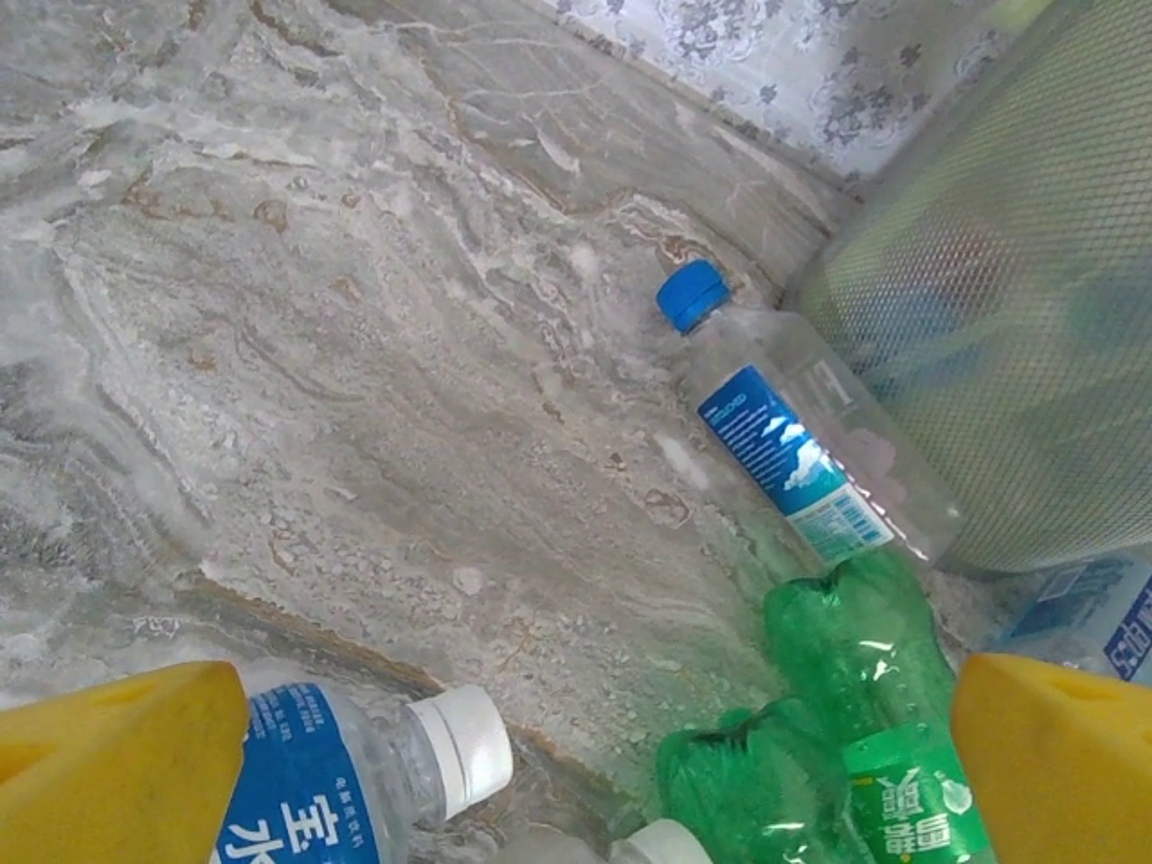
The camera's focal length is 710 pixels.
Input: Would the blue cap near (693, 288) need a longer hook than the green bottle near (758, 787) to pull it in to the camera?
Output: yes
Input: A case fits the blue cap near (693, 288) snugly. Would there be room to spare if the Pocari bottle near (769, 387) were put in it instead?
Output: no
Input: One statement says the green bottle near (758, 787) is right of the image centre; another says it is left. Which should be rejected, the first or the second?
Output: the second
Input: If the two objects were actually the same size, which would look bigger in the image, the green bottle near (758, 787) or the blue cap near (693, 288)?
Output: the green bottle
